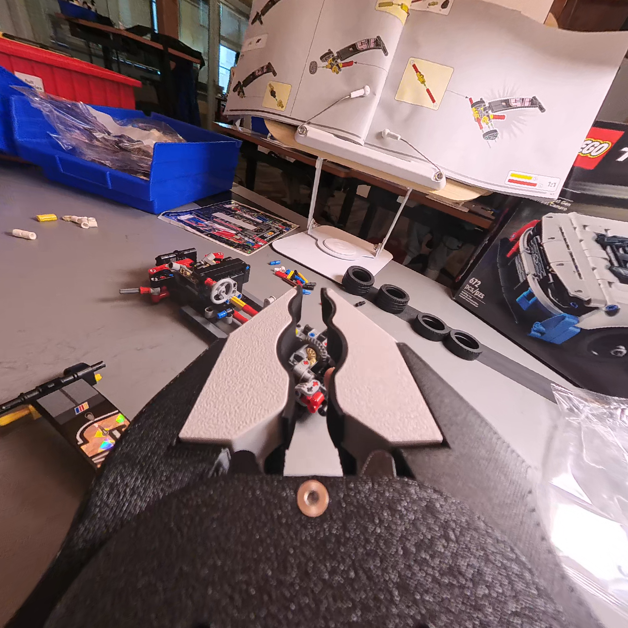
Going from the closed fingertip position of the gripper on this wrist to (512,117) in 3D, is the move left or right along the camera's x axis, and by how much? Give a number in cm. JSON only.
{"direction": "right", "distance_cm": 24.3}

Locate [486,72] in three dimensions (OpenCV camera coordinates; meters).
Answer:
(0.211, -0.295, 0.322)

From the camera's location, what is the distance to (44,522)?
0.124 metres

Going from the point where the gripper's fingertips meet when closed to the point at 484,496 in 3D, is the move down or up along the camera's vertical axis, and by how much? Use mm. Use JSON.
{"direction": "down", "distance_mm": 51}

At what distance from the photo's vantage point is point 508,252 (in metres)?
0.377

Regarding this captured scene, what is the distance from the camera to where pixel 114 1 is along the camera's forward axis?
178.72 inches

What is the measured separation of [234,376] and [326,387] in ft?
0.427

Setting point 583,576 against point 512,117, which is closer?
point 583,576

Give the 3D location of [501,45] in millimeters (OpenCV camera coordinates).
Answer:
(226, -323, 317)

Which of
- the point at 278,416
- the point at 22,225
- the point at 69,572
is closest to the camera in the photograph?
the point at 69,572

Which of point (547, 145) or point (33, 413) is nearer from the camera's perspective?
point (33, 413)

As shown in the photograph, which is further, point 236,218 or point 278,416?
point 236,218

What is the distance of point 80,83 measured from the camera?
598 mm

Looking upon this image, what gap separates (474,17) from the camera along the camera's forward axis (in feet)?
1.042

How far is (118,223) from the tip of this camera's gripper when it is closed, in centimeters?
36.0

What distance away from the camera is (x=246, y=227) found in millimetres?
464

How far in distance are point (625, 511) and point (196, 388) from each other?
30.8 cm

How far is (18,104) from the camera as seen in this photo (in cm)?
36.1

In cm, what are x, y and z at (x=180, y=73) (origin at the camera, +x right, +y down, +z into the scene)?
(-139.6, -251.7, 275.3)

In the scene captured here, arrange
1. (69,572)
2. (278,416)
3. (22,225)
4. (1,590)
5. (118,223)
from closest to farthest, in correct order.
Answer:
(69,572), (278,416), (1,590), (22,225), (118,223)

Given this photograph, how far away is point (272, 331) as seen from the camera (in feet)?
0.324

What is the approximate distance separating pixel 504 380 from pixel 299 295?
11.69 inches

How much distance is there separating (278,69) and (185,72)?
3530 millimetres

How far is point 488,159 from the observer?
0.333 metres

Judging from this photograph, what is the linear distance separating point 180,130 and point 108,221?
1.167 feet

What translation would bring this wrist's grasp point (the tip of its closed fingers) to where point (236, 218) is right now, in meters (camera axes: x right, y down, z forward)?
(-0.144, -0.163, 0.339)
